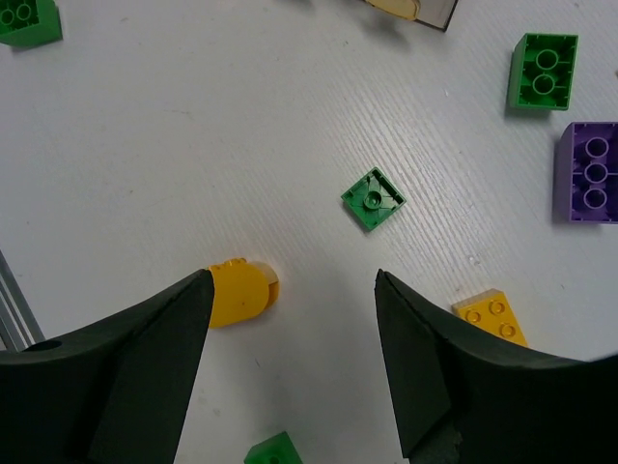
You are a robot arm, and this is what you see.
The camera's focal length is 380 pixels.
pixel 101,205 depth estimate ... 12.4 in.
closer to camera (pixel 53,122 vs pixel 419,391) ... Pixel 419,391.
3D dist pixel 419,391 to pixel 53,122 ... 14.4 in.
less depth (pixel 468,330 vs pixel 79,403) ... Pixel 79,403.
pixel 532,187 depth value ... 10.3 in.
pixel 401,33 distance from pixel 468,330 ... 10.1 in.
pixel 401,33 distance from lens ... 10.9 in.
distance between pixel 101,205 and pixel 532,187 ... 13.1 in.
